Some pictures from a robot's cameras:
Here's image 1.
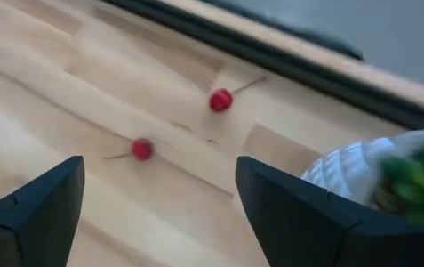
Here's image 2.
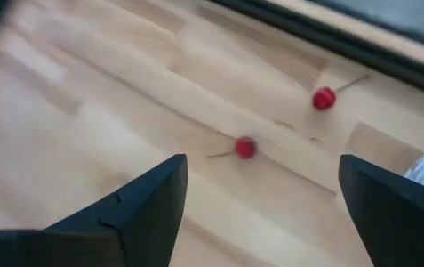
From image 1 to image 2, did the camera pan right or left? left
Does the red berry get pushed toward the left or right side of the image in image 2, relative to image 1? right
